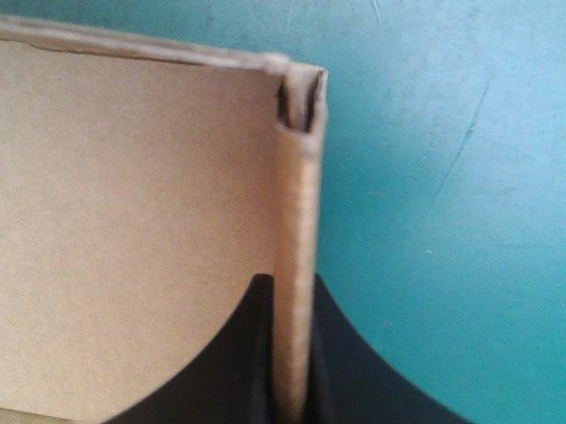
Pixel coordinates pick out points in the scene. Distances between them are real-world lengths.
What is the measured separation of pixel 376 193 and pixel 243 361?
98 mm

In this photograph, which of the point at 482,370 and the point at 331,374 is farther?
the point at 482,370

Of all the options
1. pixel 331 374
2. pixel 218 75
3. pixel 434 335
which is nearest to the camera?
pixel 331 374

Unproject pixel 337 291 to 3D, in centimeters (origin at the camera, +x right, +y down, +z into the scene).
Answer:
(2.2, 4.0, 17.5)

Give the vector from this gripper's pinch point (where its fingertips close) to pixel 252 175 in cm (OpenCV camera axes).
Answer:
(-1.2, -3.8, 3.2)

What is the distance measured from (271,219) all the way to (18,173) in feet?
0.308

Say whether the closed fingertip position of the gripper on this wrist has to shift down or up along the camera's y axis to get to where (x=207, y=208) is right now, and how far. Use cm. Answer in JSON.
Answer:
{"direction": "up", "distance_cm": 2.6}

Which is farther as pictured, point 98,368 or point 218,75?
point 98,368

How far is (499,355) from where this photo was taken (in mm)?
174

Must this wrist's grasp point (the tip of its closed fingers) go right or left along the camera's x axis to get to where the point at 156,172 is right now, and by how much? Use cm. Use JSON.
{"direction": "left", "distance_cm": 4.6}

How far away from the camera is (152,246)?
16.4 centimetres

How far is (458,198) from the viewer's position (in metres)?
0.157

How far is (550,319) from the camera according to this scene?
16.6 centimetres

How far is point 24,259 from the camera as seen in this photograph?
0.558ft

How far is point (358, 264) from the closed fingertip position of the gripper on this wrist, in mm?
56

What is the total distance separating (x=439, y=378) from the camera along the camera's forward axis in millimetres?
181

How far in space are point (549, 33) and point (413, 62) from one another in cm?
4.1

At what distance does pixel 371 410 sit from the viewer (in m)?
0.063

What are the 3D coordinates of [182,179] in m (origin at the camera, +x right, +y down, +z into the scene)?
(-0.036, -0.004, 0.156)

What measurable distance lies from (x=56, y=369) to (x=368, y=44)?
0.179 m

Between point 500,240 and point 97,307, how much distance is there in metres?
0.155

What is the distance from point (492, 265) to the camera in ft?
0.536

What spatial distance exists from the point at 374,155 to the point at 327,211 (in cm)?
2.8

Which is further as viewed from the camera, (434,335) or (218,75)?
(434,335)

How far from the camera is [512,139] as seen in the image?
0.149 meters

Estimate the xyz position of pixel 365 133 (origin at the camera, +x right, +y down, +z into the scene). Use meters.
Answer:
(0.030, -0.021, 0.155)

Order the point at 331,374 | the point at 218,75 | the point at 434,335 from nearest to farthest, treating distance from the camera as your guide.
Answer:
the point at 331,374, the point at 218,75, the point at 434,335
